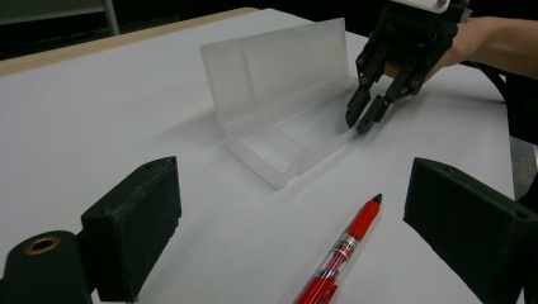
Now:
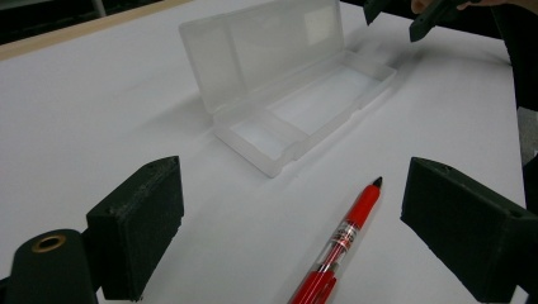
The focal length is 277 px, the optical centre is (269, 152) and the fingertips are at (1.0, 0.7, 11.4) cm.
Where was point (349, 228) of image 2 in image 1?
[350, 239]
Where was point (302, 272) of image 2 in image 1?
[305, 278]
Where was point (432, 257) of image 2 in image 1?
[428, 268]
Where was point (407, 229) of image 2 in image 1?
[409, 234]
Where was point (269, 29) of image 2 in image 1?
[281, 54]
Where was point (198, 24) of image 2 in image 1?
[218, 46]
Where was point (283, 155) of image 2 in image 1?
[289, 168]
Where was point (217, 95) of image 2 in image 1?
[230, 111]
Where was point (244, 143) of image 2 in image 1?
[253, 156]
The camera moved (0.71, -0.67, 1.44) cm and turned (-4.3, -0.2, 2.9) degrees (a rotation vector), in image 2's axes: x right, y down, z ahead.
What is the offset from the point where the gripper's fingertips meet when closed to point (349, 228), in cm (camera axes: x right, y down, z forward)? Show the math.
Same point in image 1: (350, 239)
Lens distortion: small
Corrected for the turn = (350, 239) rotated by (4.3, 0.2, -2.9) degrees = (353, 213)
Disparity in y = 213 - 228 = -15 px
Pixels from centre = 213 - 152 = 61 px
Depth = (focal length · move down - pixels from centre · move ahead) / disparity = (277 · (-0.67) - 61 · 1.44) / (-15) = (-185.59 - 87.84) / (-15) = -273.43 / (-15) = 18.2 cm
Right of the camera = (x - centre x) · depth / focal length = (349 - 269) · 18.2 / 277 = 5.3 cm
Down from the camera = (y - centre y) · depth / focal length = (228 - 152) · 18.2 / 277 = 5.0 cm
From the fingertips = (right, down, depth) - fingertips = (5.3, 5.0, 18.2) - (1.0, 0.7, 11.4) = (4.3, 4.3, 6.8) cm
Is that point where the fingertips would close? no
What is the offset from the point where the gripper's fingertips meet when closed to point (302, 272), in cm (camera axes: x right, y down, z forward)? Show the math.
Same point in image 1: (305, 278)
Lens distortion: small
Corrected for the turn = (305, 278) rotated by (4.3, 0.2, -2.9) degrees = (311, 252)
Disparity in y = 252 - 272 = -20 px
Pixels from centre = 252 - 152 = 100 px
Depth = (focal length · move down - pixels from centre · move ahead) / disparity = (277 · (-0.67) - 100 · 1.44) / (-20) = (-185.59 - 144) / (-20) = -329.59 / (-20) = 16.5 cm
Right of the camera ≈ 2.0 cm
Down from the camera ≈ 7.3 cm
From the fingertips = (right, down, depth) - fingertips = (2.0, 7.3, 16.5) - (1.0, 0.7, 11.4) = (1.0, 6.6, 5.1) cm
Is that point where the fingertips would close? no
